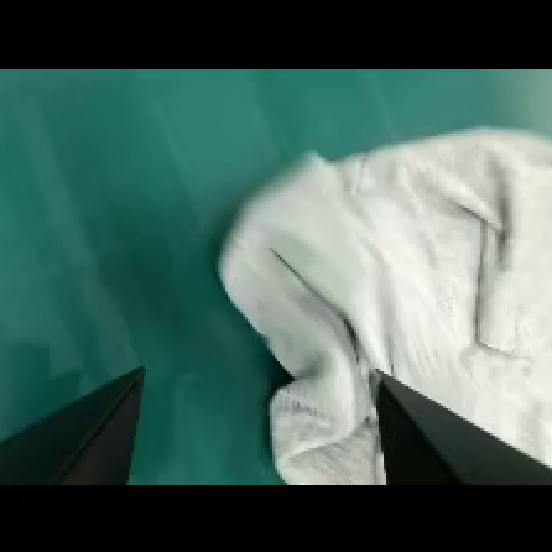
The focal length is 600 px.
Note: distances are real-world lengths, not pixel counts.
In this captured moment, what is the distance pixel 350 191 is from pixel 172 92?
0.343 feet

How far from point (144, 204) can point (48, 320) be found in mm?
70

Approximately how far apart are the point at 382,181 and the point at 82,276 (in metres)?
0.16

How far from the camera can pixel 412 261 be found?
0.33 meters

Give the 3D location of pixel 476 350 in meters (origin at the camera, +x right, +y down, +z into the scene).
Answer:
(0.113, 0.042, 0.339)

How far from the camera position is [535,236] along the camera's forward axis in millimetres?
360

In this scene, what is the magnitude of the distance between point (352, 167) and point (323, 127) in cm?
2.7

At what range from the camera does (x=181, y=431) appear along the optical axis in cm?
27.4

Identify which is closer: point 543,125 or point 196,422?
point 196,422

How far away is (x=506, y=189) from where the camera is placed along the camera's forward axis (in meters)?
0.35

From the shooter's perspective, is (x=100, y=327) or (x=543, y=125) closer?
(x=100, y=327)

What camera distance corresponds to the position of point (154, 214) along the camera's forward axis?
28.4 centimetres

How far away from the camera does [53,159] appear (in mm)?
273

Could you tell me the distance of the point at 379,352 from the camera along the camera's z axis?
311 millimetres

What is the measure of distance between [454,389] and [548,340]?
2.92 inches

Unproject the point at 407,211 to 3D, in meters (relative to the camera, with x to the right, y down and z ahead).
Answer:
(0.072, -0.035, 0.331)

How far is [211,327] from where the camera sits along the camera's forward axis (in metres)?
0.29

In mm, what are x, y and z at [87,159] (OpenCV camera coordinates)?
(-88, -54, 276)

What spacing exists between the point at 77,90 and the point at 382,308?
0.19m

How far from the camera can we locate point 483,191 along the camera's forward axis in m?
0.35
